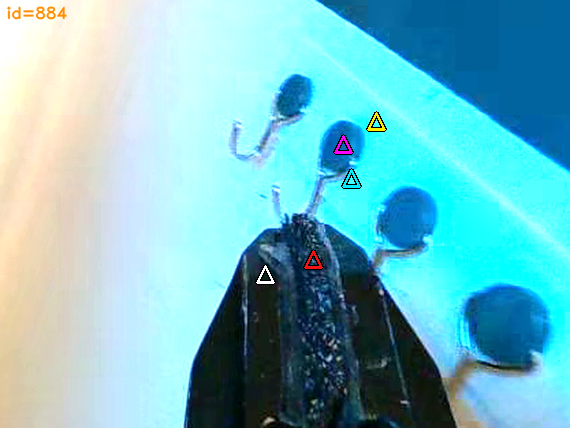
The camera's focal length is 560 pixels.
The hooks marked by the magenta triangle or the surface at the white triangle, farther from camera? hooks marked by the magenta triangle
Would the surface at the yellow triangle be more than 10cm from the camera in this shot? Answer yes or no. Yes
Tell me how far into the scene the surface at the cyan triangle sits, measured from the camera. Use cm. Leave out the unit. 14.5
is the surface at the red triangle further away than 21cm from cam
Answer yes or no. No
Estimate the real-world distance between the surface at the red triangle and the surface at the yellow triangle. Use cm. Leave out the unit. 6.2
